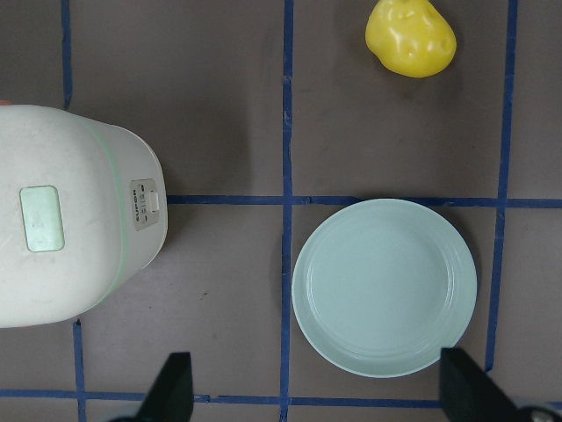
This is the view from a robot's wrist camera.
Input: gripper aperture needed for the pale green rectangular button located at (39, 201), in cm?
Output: 2.6 cm.
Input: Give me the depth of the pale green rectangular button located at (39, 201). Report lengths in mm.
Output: 276 mm.
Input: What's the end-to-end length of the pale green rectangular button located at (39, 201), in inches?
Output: 1.7 in.
